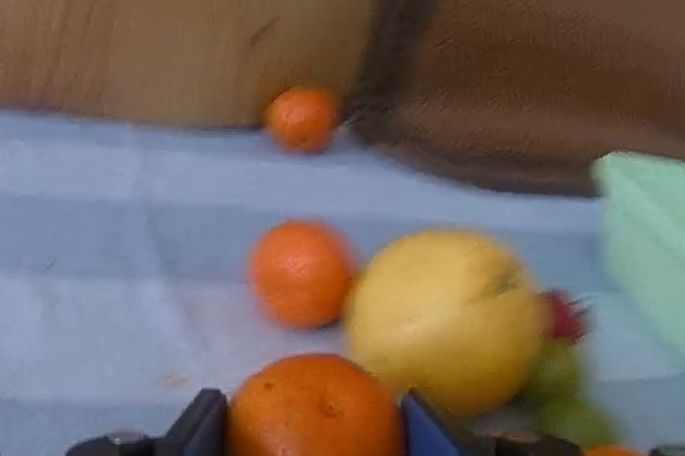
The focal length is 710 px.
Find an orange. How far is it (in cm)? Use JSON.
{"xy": [313, 440], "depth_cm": 12.9}
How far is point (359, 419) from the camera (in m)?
0.134
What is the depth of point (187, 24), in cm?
36.3
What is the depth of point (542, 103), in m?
0.498
